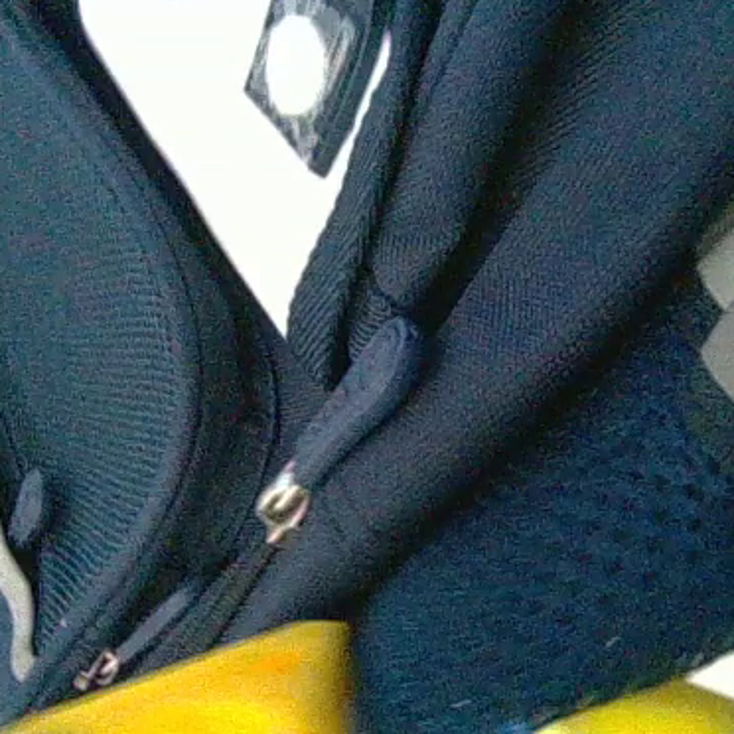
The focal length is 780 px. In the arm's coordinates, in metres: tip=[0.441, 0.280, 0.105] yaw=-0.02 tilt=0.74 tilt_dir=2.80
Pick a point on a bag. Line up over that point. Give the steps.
Bag: pixel (517, 442)
Where the gripper would land: (425, 660)
Gap right in the image ~ 0.003 m
Gap up in the image ~ 0.024 m
Image right, in the arm's axes = (cos(yaw), sin(yaw)) = (cos(-0.02), sin(-0.02)) = (1.000, -0.020)
Image up, in the arm's axes = (-sin(yaw), cos(yaw)) = (0.020, 1.000)
Move = gap right * image right + gap up * image up = 0.003 * (1.000, -0.020) + 0.024 * (0.020, 1.000) = (0.003, 0.024) m
Target = tip + move = (0.441, 0.280) + (0.003, 0.024) = (0.444, 0.304) m
Length of the move = sqrt(0.003**2 + 0.024**2) = 0.024 m
Lined up before moving (within 0.02 m)? 0.024 >= 0.02, so no
